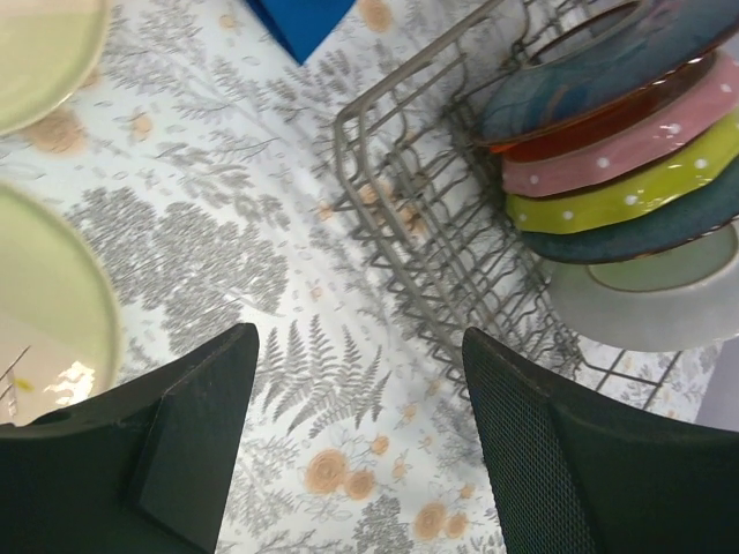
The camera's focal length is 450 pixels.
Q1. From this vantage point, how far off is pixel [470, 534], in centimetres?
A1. 49.8 cm

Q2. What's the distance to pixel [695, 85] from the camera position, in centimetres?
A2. 30.9 cm

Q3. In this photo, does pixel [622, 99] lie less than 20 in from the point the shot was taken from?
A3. Yes

